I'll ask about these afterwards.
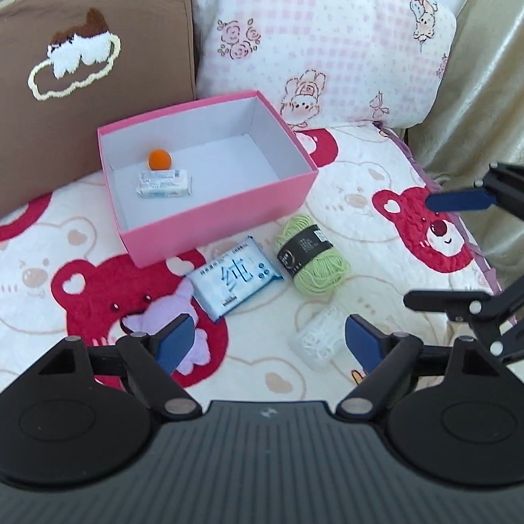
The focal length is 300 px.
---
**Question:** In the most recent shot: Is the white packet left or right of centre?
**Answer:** Left.

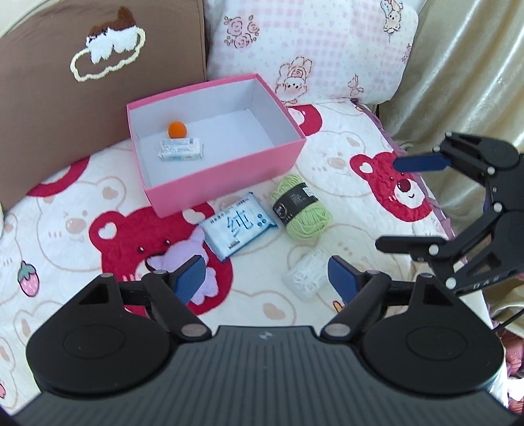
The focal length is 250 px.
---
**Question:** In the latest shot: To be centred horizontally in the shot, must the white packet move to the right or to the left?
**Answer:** Right.

